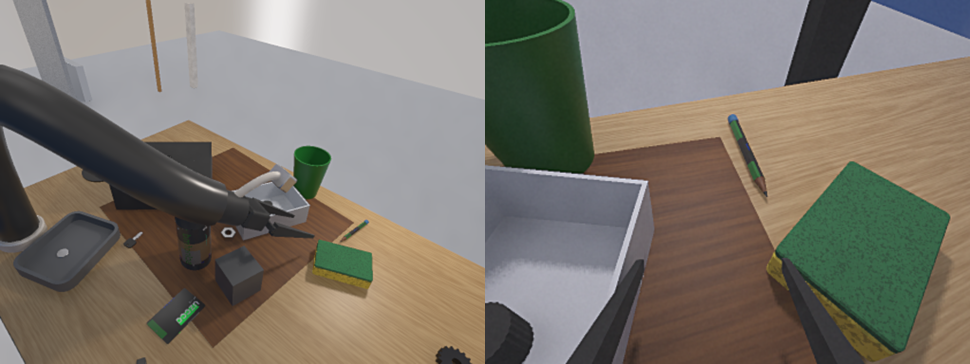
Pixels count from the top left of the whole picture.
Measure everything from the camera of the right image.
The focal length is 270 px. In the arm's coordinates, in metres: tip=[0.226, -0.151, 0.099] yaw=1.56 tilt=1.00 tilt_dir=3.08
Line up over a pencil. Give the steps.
Pencil: pixel (748, 153)
Where the gripper would land if it went straight down: (707, 292)
Offset right in the picture ≈ 0.035 m
Offset up in the picture ≈ 0.112 m
Picture right, in the arm's axes = (cos(yaw), sin(yaw)) = (cos(1.56), sin(1.56)) = (0.011, 1.000)
Picture up, in the arm's axes = (-sin(yaw), cos(yaw)) = (-1.000, 0.011)
Move = offset right · picture right + offset up · picture up = 0.035 · (0.011, 1.000) + 0.112 · (-1.000, 0.011) = (-0.112, 0.036) m
Goal = tip + move = (0.226, -0.151) + (-0.112, 0.036) = (0.114, -0.115) m
Length of the move = √((-0.112)² + 0.036²) = 0.118 m
Lined up before the move (within 0.02 m)? 0.118 ≥ 0.02, so no
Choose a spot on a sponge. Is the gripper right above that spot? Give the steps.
Sponge: pixel (866, 256)
Where the gripper would land if it went straight down: (707, 292)
Offset right in the picture ≈ 0.088 m
Offset up in the picture ≈ 0.011 m
Picture right, in the arm's axes = (cos(yaw), sin(yaw)) = (cos(1.56), sin(1.56)) = (0.011, 1.000)
Picture up, in the arm's axes = (-sin(yaw), cos(yaw)) = (-1.000, 0.011)
Move = offset right · picture right + offset up · picture up = 0.088 · (0.011, 1.000) + 0.011 · (-1.000, 0.011) = (-0.010, 0.088) m
Goal = tip + move = (0.226, -0.151) + (-0.010, 0.088) = (0.216, -0.063) m
Length of the move = √((-0.010)² + 0.088²) = 0.089 m
Lined up (within 0.02 m)? 0.089 ≥ 0.02, so no
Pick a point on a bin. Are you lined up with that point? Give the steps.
Bin: pixel (525, 256)
Where the gripper would land if it went straight down: (707, 292)
Offset right in the picture ≈ -0.110 m
Offset up in the picture ≈ 0.016 m
Picture right, in the arm's axes = (cos(yaw), sin(yaw)) = (cos(1.56), sin(1.56)) = (0.011, 1.000)
Picture up, in the arm's axes = (-sin(yaw), cos(yaw)) = (-1.000, 0.011)
Move = offset right · picture right + offset up · picture up = -0.110 · (0.011, 1.000) + 0.016 · (-1.000, 0.011) = (-0.017, -0.110) m
Goal = tip + move = (0.226, -0.151) + (-0.017, -0.110) = (0.209, -0.261) m
Length of the move = √((-0.017)² + (-0.110)²) = 0.111 m
Lined up (within 0.02 m)? 0.111 ≥ 0.02, so no
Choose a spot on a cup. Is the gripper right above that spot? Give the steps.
Cup: pixel (510, 77)
Where the gripper would land if it went straight down: (707, 292)
Offset right in the picture ≈ -0.106 m
Offset up in the picture ≈ 0.067 m
Picture right, in the arm's axes = (cos(yaw), sin(yaw)) = (cos(1.56), sin(1.56)) = (0.011, 1.000)
Picture up, in the arm's axes = (-sin(yaw), cos(yaw)) = (-1.000, 0.011)
Move = offset right · picture right + offset up · picture up = -0.106 · (0.011, 1.000) + 0.067 · (-1.000, 0.011) = (-0.068, -0.105) m
Goal = tip + move = (0.226, -0.151) + (-0.068, -0.105) = (0.158, -0.256) m
Length of the move = √((-0.068)² + (-0.105)²) = 0.125 m
Lined up (within 0.02 m)? 0.125 ≥ 0.02, so no
